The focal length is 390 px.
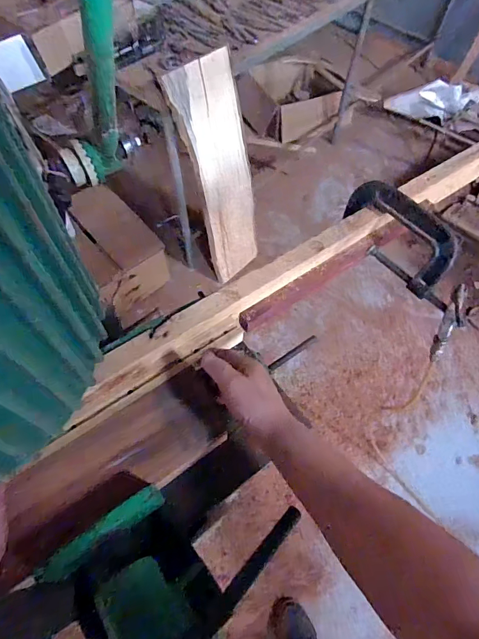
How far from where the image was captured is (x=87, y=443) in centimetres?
44.9

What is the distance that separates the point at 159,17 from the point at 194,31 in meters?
0.194

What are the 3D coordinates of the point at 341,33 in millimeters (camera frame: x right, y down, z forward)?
(581, -1622, 2131)

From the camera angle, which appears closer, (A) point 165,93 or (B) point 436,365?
(A) point 165,93

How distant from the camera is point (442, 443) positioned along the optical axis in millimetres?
1353

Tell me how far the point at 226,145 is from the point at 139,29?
394 mm

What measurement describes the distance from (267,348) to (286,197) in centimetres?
82.0

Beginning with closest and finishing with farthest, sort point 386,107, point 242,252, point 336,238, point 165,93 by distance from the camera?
1. point 336,238
2. point 165,93
3. point 242,252
4. point 386,107

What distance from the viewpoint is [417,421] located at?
1.378m

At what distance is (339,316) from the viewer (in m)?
1.593

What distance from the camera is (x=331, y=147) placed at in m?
2.203

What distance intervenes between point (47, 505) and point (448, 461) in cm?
133.3

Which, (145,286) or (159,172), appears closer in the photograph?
(145,286)

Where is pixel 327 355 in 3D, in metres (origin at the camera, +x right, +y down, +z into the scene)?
(0.352, 0.142, 1.534)

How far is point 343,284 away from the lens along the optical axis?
64.42 inches

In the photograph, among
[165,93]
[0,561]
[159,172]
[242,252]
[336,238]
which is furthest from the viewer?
[159,172]

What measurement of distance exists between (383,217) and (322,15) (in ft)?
4.739

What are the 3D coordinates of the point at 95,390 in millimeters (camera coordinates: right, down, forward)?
(-170, 84, 467)

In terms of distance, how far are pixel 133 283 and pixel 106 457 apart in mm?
1113

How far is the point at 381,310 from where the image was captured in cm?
160.6

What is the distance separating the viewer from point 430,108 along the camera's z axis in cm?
210.7

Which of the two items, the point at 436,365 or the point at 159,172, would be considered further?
the point at 159,172

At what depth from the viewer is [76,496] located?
0.429 m
